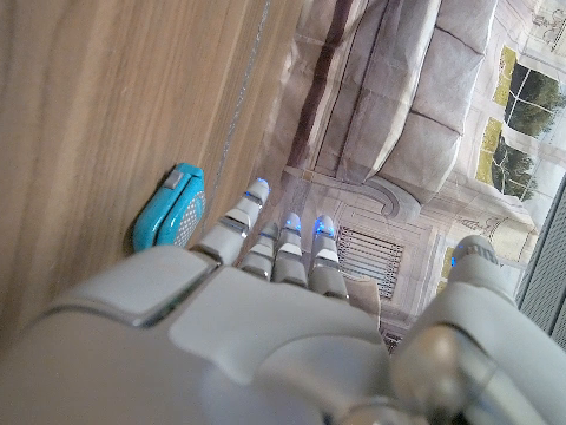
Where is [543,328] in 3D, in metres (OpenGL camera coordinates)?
(1.318, -0.544, -1.149)

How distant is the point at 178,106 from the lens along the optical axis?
0.243 metres

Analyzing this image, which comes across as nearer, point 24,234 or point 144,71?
point 24,234

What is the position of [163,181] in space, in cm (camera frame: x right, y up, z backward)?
(-10.6, 2.6, -25.9)

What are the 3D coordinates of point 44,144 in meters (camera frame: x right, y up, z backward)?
(-0.109, 0.029, -0.141)

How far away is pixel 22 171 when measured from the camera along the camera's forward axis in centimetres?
13.6

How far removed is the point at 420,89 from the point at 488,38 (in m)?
0.218

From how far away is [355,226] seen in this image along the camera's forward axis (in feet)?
2.225

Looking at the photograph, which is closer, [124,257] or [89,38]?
[89,38]

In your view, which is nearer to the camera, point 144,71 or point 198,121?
point 144,71

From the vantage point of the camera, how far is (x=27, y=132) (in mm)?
132

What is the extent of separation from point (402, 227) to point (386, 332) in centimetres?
27.0

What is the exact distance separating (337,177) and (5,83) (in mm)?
557

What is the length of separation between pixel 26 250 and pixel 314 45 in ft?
2.103

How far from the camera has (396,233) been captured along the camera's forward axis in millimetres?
672

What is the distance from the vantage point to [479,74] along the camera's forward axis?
590 mm

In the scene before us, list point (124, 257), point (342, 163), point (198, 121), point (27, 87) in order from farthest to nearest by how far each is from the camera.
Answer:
1. point (342, 163)
2. point (198, 121)
3. point (124, 257)
4. point (27, 87)

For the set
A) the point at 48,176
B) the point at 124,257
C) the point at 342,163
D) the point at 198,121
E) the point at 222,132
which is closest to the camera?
the point at 48,176

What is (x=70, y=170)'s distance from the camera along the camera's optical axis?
159mm

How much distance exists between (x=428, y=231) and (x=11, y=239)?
0.743 metres

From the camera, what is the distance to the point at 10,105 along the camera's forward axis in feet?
0.403

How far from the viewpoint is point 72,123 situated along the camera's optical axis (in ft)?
0.496

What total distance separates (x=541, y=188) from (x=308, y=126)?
67.3 centimetres
